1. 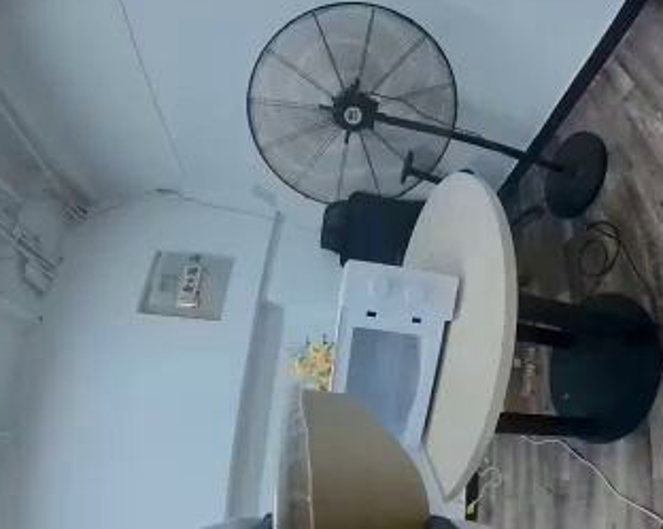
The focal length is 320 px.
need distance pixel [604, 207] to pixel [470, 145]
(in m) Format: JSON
{"answer_m": 0.83}
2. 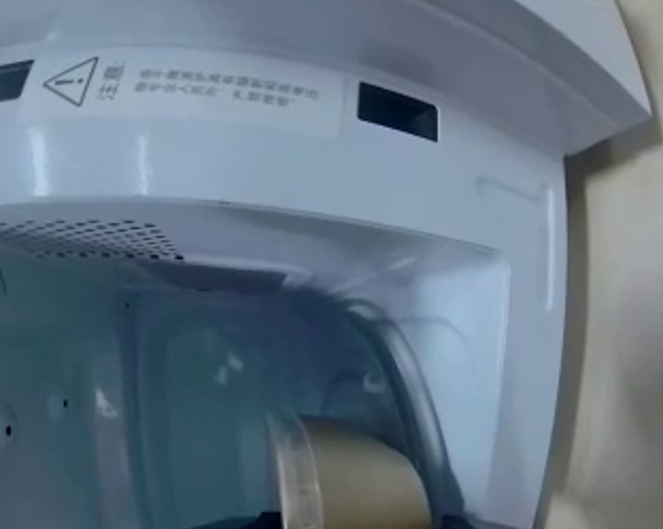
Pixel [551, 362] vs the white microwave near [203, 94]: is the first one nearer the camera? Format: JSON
{"answer": false}
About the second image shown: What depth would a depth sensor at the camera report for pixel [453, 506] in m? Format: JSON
{"answer_m": 0.09}
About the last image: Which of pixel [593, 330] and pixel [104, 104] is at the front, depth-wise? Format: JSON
{"answer": "pixel [104, 104]"}
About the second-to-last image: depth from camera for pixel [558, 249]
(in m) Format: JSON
{"answer_m": 1.36}
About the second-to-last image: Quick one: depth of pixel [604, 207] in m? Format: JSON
{"answer_m": 1.11}
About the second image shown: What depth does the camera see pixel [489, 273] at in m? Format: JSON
{"answer_m": 0.10}
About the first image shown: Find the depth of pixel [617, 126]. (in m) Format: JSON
{"answer_m": 1.09}
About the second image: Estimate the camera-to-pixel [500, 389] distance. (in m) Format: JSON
{"answer_m": 0.09}
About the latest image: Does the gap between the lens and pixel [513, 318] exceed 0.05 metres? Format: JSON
{"answer": true}
